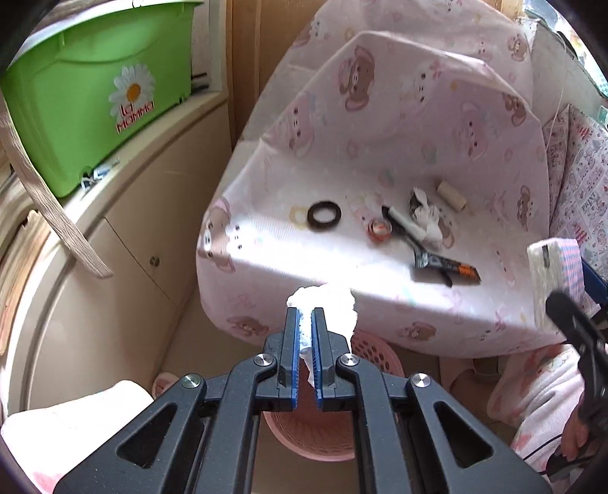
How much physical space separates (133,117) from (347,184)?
1.275 ft

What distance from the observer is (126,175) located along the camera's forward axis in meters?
0.274

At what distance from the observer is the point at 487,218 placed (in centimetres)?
29.3

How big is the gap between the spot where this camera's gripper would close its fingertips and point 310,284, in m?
0.078

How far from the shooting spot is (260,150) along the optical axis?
0.250 metres

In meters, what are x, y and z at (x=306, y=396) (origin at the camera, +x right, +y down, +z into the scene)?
(0.011, 0.344, 0.487)

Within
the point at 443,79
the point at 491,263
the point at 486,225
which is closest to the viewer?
the point at 443,79

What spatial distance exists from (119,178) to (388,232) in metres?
0.381

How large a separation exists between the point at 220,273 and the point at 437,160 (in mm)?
325

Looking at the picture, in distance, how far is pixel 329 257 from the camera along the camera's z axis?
221mm

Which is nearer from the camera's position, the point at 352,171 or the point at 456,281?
the point at 456,281

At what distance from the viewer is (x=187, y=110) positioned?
1.239 feet

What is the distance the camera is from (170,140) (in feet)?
1.155

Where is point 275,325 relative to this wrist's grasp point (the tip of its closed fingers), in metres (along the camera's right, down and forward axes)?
(-0.046, 0.088, 0.256)

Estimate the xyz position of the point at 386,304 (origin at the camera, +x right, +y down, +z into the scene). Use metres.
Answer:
(0.077, 0.047, 0.203)

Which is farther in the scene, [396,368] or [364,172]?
[396,368]

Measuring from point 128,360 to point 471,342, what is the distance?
602 millimetres

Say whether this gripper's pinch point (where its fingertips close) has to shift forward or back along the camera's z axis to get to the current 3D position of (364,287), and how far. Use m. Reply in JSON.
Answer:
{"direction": "forward", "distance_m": 0.075}

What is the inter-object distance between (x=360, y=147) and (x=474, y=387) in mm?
624

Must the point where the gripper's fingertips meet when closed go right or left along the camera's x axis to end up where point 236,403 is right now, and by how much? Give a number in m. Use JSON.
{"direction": "left", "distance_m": 0.019}

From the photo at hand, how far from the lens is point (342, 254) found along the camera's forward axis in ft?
0.738

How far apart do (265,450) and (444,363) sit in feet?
1.760

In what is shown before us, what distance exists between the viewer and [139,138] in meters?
0.306

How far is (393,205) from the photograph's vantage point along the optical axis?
0.904 feet

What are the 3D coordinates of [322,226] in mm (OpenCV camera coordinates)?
(20, -28, 240)

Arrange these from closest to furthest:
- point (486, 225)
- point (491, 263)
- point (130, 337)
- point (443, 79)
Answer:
point (443, 79) → point (491, 263) → point (486, 225) → point (130, 337)
